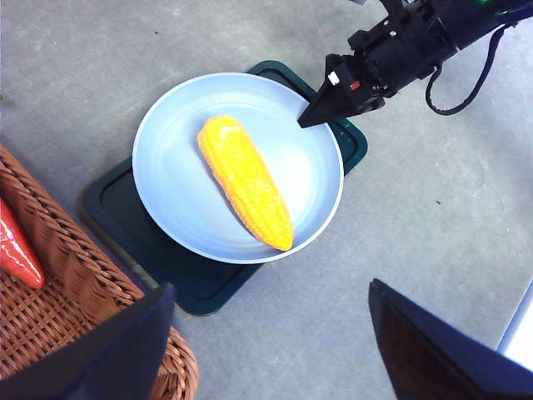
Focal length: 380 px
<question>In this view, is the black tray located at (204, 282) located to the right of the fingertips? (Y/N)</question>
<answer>N</answer>
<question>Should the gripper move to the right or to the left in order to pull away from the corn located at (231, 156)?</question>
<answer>Right</answer>
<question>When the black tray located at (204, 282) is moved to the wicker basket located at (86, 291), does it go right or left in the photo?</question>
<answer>Left</answer>
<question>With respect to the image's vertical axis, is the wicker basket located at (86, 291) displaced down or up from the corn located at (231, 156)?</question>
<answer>Down</answer>
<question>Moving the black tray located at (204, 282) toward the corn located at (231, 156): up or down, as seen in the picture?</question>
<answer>Up</answer>
